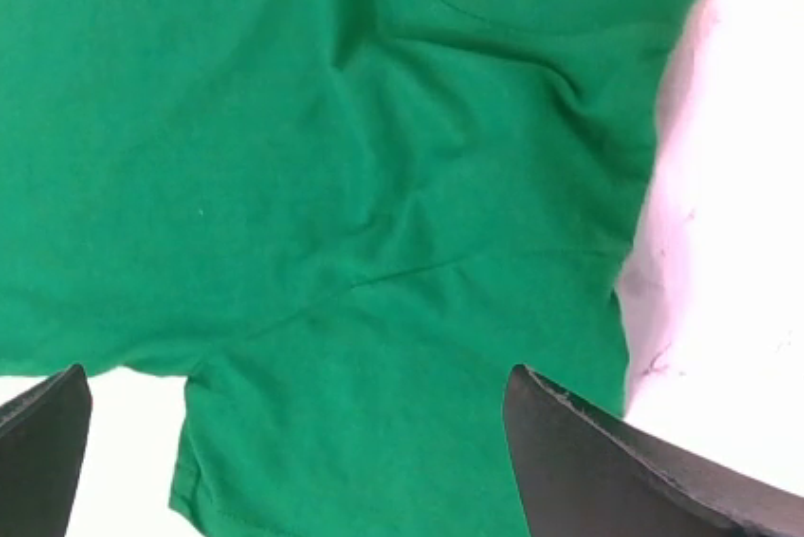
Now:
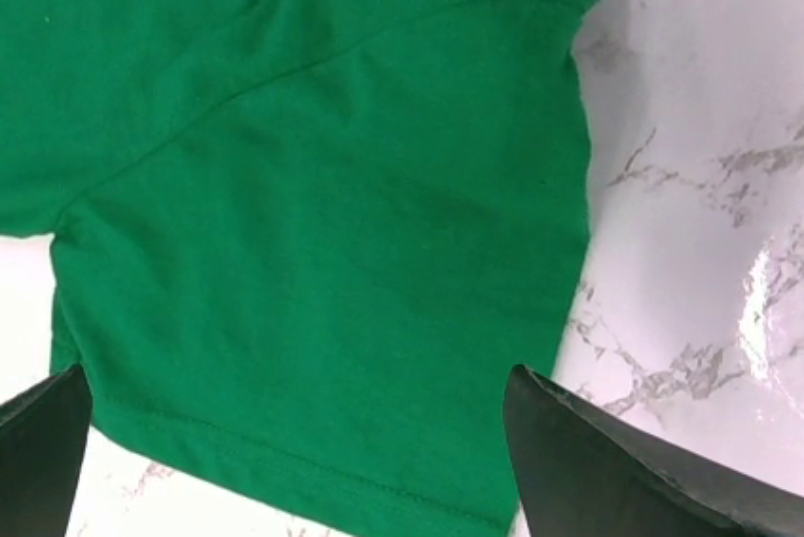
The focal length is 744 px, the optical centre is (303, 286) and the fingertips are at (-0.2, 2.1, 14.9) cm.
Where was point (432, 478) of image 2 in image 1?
out of view
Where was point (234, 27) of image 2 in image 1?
[358, 238]
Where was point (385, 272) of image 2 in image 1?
[464, 428]
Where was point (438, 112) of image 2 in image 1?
[514, 318]
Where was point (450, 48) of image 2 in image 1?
[525, 275]
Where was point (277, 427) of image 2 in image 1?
out of view
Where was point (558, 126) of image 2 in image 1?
[604, 337]
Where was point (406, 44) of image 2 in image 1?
[491, 267]
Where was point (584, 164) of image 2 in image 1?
[623, 367]
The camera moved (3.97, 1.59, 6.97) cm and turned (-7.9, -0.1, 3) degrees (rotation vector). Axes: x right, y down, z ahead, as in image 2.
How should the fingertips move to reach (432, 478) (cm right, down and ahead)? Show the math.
Same point in image 1: out of view, so can't triangulate
Depth ≈ 22.3 cm
Right of the camera = (x − centre x) × depth ÷ focal length = (432 − 303) × 22.3 ÷ 744 = 3.9 cm
Down from the camera = (y − centre y) × depth ÷ focal length = (478 − 286) × 22.3 ÷ 744 = 5.8 cm
From the fingertips = (right, down, depth) − fingertips = (3.9, 5.8, 22.3) − (-0.2, 2.1, 14.9) = (4.1, 3.7, 7.4) cm
Between the fingers? no
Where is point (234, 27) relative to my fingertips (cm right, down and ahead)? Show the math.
Same point in image 1: (358, 238)
Lens distortion: small
Corrected for the turn = (358, 238) rotated by (7.9, 0.1, -3) degrees = (355, 130)
Parallax in x = 355 − 234 = 121 px
Pixels from centre = 355 − 303 = 52 px
Depth = (focal length × move right − pixels from centre × move ahead) ÷ parallax = (744 × 3.97 − 52 × 6.97) ÷ 121 = (2953.68 − 362.44) ÷ 121 = 2591.24 ÷ 121 = 21.4 cm
Right of the camera = (x − centre x) × depth ÷ focal length = (234 − 303) × 21.4 ÷ 744 = -2.0 cm
Down from the camera = (y − centre y) × depth ÷ focal length = (27 − 286) × 21.4 ÷ 744 = -7.4 cm
From the fingertips = (right, down, depth) − fingertips = (-2.0, -7.4, 21.4) − (-0.2, 2.1, 14.9) = (-1.8, -9.5, 6.5) cm
Between the fingers? no
